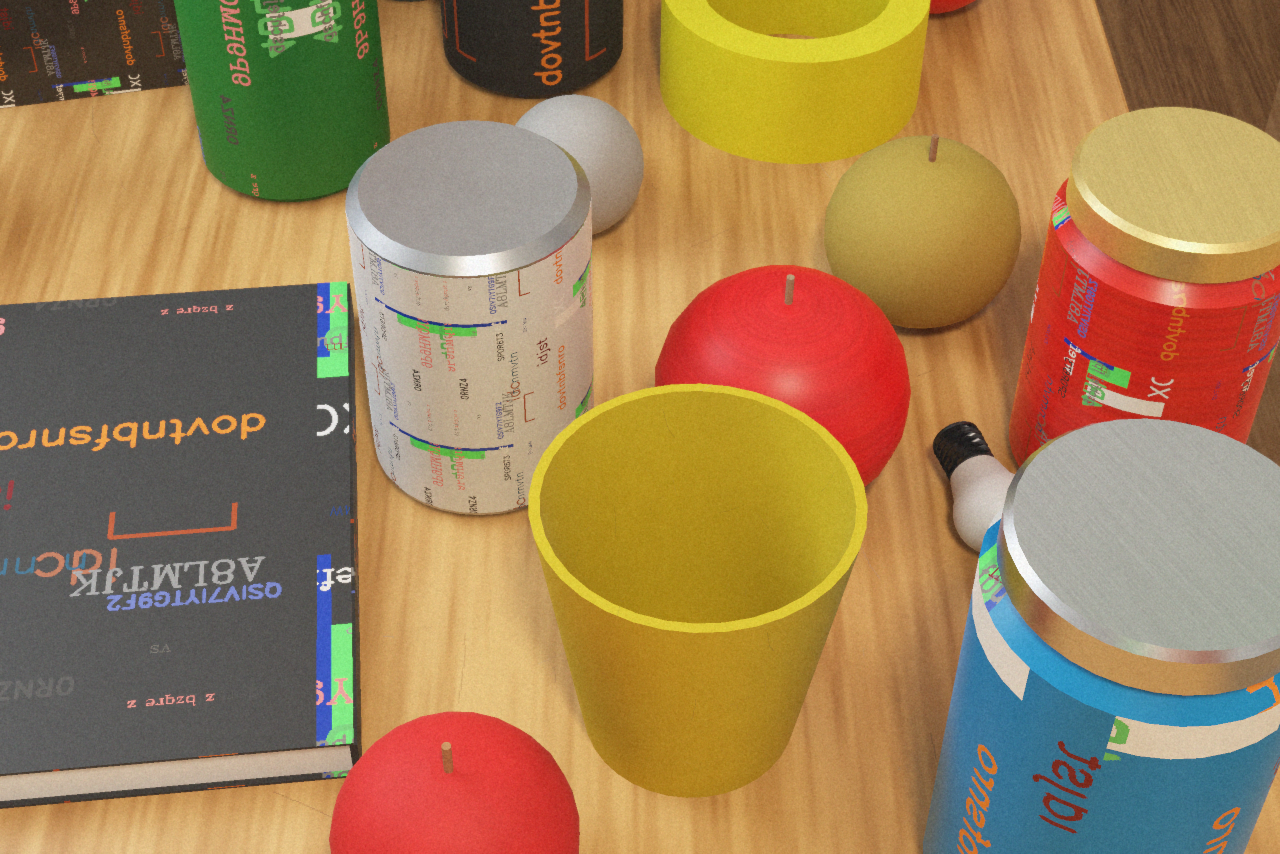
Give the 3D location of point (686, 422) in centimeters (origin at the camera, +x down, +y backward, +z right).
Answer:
(-0.1, -56.1, 1.3)

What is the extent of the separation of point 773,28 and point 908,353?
0.673 feet

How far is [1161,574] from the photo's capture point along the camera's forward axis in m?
0.44

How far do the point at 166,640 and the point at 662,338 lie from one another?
0.21 m

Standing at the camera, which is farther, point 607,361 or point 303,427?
point 607,361

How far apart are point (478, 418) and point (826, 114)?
0.23 meters

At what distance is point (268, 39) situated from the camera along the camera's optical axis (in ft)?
2.30

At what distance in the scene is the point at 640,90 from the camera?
2.671 feet

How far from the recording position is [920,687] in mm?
596

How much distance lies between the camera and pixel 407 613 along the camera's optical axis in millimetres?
615

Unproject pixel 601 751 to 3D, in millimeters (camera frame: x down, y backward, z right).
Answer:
(94, -572, -11)

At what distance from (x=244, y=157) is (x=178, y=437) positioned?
5.56 inches

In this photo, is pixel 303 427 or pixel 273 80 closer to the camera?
pixel 303 427

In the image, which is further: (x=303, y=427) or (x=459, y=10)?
(x=459, y=10)

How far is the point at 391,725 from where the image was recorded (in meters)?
0.58

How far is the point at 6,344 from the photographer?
67.7 centimetres

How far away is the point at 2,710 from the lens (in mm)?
567
